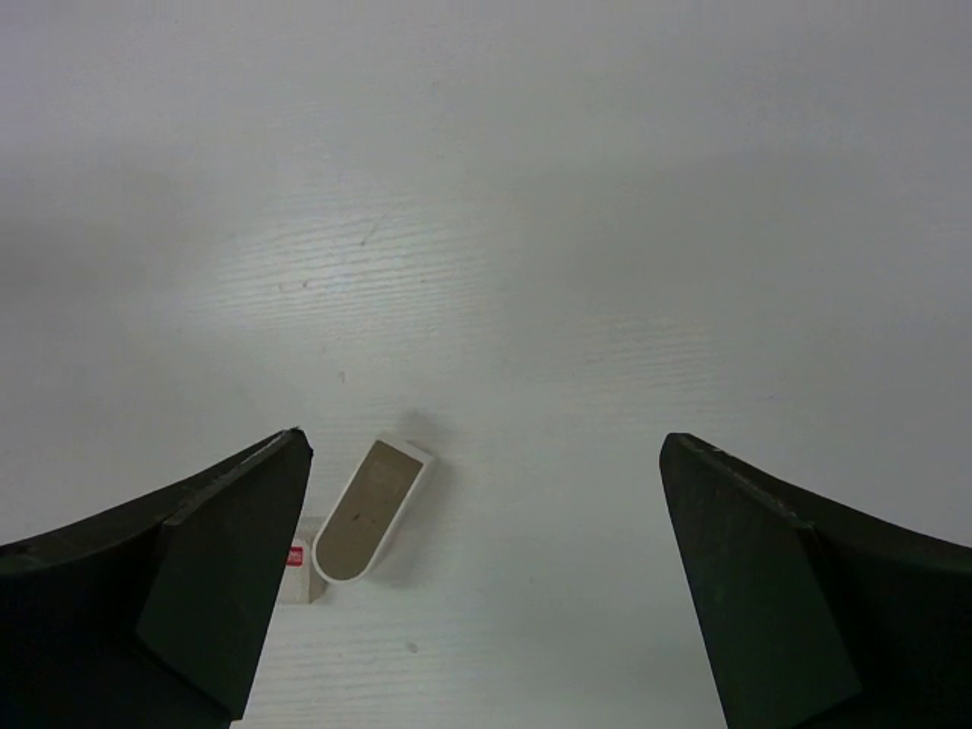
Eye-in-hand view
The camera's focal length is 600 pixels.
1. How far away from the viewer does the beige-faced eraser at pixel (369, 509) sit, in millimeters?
About 249 millimeters.
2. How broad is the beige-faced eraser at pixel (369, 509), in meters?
roughly 0.027 meters
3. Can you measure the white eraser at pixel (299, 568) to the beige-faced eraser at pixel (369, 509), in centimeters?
5.1 centimeters
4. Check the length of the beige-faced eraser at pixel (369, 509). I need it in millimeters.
Roughly 65 millimeters.
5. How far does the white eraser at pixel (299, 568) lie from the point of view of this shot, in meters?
I'd say 0.268 meters.
